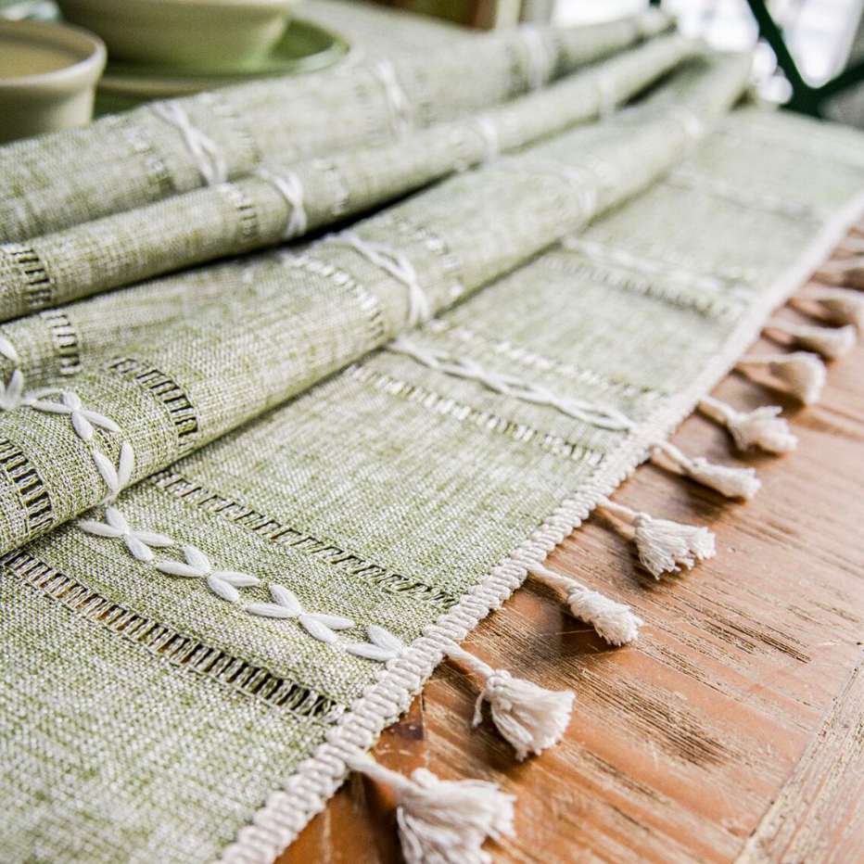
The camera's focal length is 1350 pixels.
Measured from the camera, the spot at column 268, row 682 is 30.2 cm away.
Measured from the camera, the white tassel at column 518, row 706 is 29.9 cm away.
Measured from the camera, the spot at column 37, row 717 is 28.8 cm away.
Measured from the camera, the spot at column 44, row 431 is 32.6 cm away.
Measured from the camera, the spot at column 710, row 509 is 37.1 cm away.
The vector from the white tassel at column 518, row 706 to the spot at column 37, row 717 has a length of 10.4 cm.
